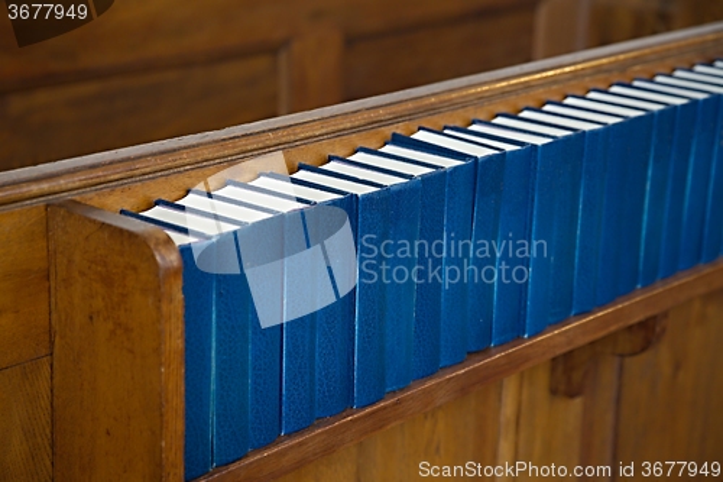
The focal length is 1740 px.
Report the depth value at the book spine @ (197, 364). Report lengths in metres.
=> 1.35 m
Need the book spine @ (197, 364)'s length. Report lengths in metres.
=> 0.18 m
